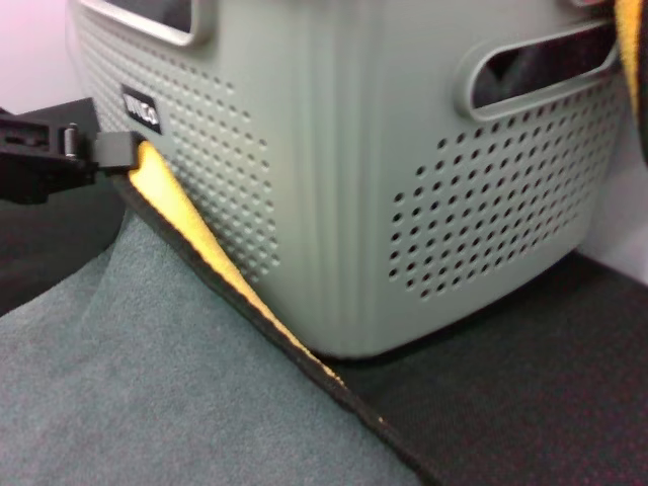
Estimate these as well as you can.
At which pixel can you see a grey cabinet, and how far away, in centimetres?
I'd need a view that shows the grey cabinet, and this one doesn't.
Where in the image do you see the towel, and how far from the camera (in centimetres)?
(152, 375), 30.9 cm
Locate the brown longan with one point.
I'd need a view that shows the brown longan, and this one doesn't.
Please report the distance between the lens and the box at (333, 181). Use a full sentence.
Along the camera's viewing axis, the box at (333, 181) is 25.1 cm out.
